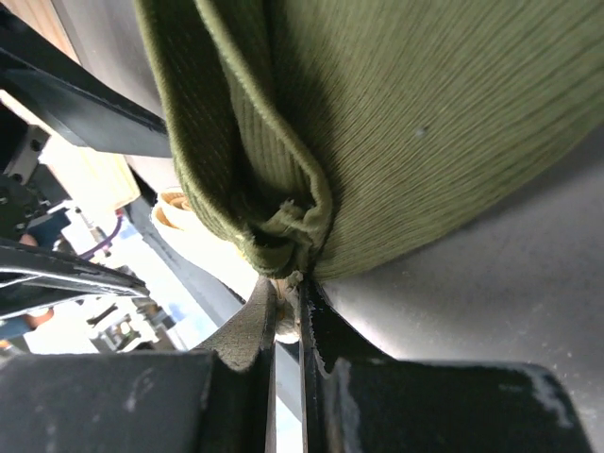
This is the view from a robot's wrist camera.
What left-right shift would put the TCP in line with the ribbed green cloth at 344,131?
Right: 0.5 inches.

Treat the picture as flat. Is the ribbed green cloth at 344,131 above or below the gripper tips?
Above.

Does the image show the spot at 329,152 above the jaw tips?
Yes.

